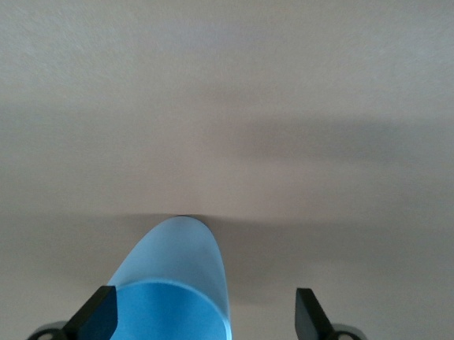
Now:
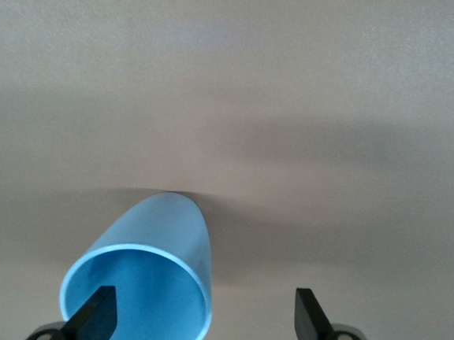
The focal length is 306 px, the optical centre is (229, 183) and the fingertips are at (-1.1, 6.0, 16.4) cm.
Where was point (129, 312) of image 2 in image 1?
[150, 338]
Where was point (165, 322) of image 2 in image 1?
out of view
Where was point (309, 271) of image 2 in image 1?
[321, 279]
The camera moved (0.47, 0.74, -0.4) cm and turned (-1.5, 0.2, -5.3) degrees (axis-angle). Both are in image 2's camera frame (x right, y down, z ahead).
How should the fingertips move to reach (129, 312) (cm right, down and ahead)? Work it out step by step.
Same point in image 1: (150, 338)
Lens distortion: small, but the point shifts too little to triangulate reliably
Estimated depth ≈ 19.6 cm
Right of the camera = (x − centre x) × depth ÷ focal length = (129 − 229) × 19.6 ÷ 306 = -6.4 cm
Down from the camera = (y − centre y) × depth ÷ focal length = (312 − 183) × 19.6 ÷ 306 = 8.3 cm
From the fingertips = (right, down, depth) − fingertips = (-6.4, 8.3, 19.6) − (-1.1, 6.0, 16.4) = (-5.3, 2.3, 3.2) cm
Between the fingers? no
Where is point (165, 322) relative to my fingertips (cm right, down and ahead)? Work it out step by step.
Same point in image 1: out of view, so can't triangulate
Estimated depth ≈ 19.1 cm
Right of the camera = (x − centre x) × depth ÷ focal length = (165 − 229) × 19.1 ÷ 306 = -4.0 cm
Down from the camera = (y − centre y) × depth ÷ focal length = (322 − 183) × 19.1 ÷ 306 = 8.7 cm
From the fingertips = (right, down, depth) − fingertips = (-4.0, 8.7, 19.1) − (-1.1, 6.0, 16.4) = (-2.9, 2.7, 2.7) cm
Between the fingers? no
